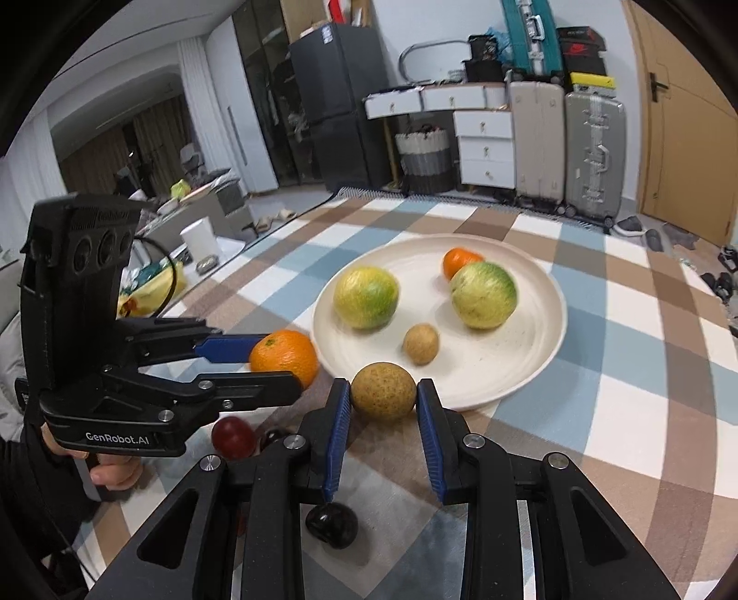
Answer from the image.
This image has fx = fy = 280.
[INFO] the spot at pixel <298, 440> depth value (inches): 3.0
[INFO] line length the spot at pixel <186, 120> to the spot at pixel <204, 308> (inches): 162.0
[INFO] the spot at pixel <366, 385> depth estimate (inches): 4.6
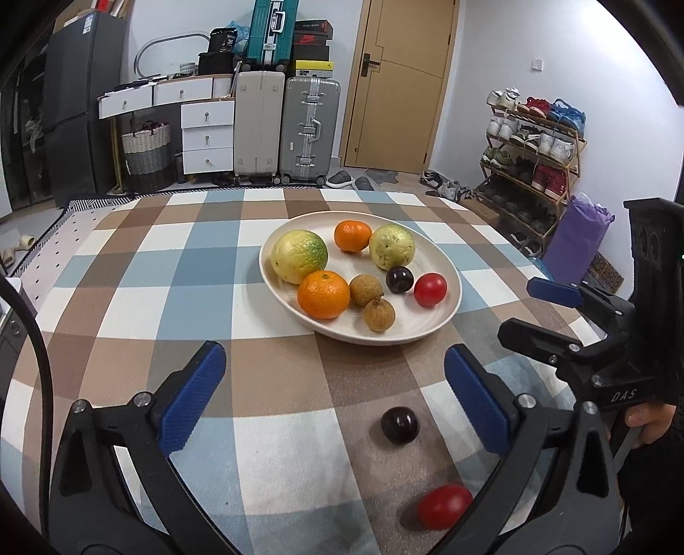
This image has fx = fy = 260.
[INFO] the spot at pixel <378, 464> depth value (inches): 5.6
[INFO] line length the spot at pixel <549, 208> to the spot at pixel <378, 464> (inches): 77.3
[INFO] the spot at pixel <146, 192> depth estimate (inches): 63.9
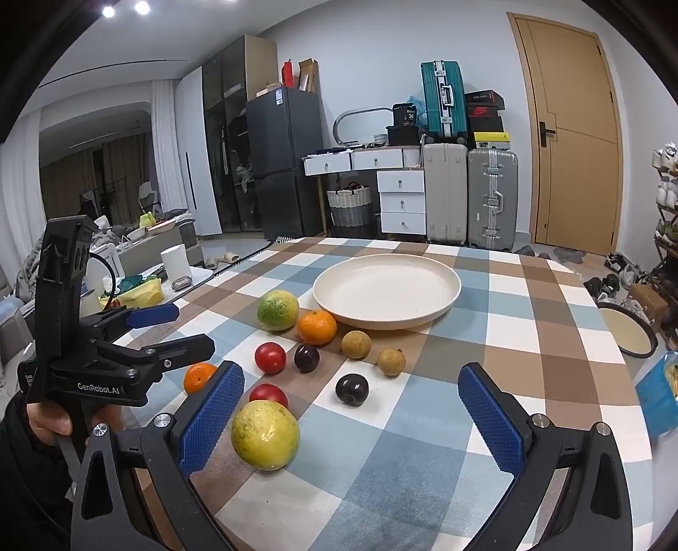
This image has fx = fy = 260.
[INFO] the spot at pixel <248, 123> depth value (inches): 74.4
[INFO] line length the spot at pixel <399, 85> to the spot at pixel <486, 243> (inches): 60.7
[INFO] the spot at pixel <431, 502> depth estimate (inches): 4.7
